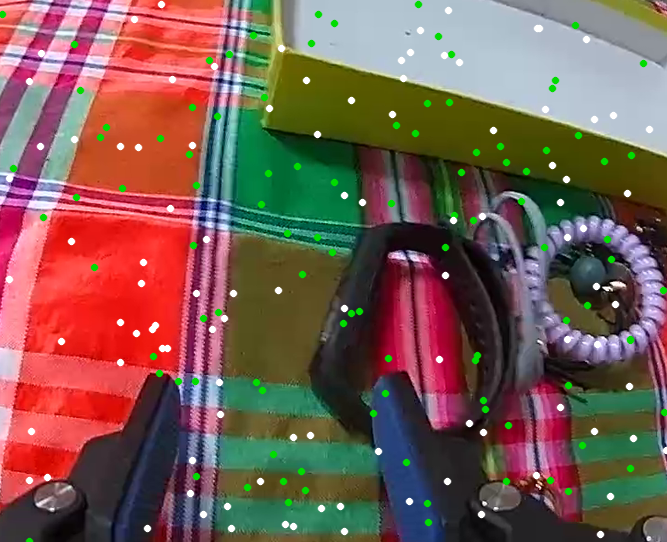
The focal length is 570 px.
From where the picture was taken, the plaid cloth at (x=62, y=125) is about 16.7 centimetres away.
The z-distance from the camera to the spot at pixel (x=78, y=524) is 7.1 centimetres.
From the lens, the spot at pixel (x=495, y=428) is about 15.7 centimetres away.
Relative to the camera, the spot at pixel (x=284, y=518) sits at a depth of 12.8 centimetres.
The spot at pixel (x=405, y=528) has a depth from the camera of 9.0 centimetres.
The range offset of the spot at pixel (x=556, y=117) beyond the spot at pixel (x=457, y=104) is 6.3 centimetres.
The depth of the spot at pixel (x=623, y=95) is 28.2 centimetres.
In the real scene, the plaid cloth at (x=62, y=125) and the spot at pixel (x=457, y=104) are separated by 13.3 centimetres, point to point.
